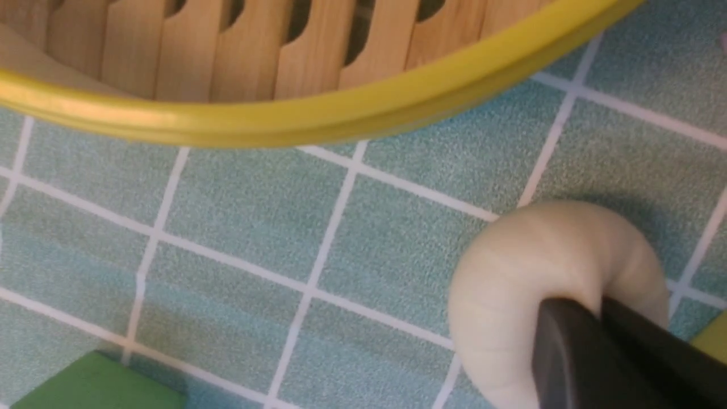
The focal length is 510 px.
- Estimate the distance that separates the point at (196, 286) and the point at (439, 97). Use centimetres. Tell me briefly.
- Close to 11.1 cm.
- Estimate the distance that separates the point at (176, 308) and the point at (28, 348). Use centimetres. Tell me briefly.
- Close to 5.5 cm.
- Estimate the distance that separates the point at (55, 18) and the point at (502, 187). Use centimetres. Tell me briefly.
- Close to 11.9 cm.
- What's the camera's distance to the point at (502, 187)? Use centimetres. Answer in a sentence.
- It's about 14.4 cm away.
